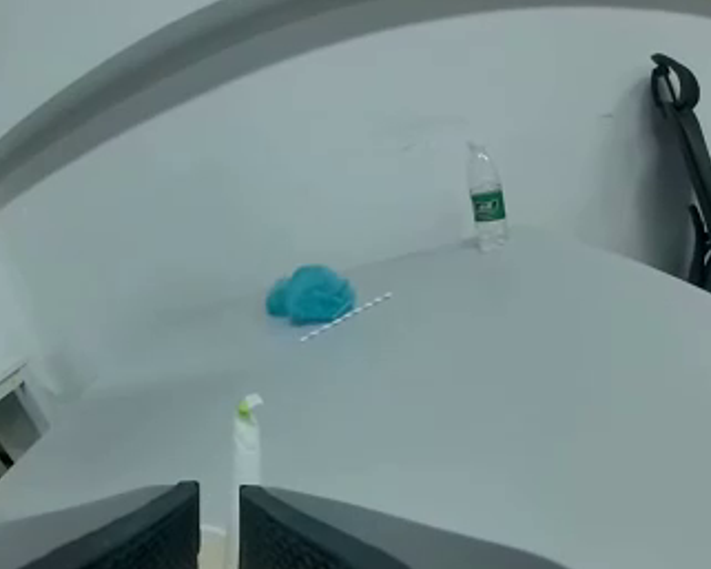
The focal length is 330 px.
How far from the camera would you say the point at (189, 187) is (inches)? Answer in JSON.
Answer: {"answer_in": 34.3}
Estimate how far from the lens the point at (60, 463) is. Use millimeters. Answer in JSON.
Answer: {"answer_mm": 271}
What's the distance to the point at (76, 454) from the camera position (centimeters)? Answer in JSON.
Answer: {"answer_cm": 28.8}
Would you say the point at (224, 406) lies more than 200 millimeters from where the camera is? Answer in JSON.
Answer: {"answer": true}
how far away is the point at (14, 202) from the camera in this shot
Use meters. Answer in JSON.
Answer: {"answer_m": 0.770}
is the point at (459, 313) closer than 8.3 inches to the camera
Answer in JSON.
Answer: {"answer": false}
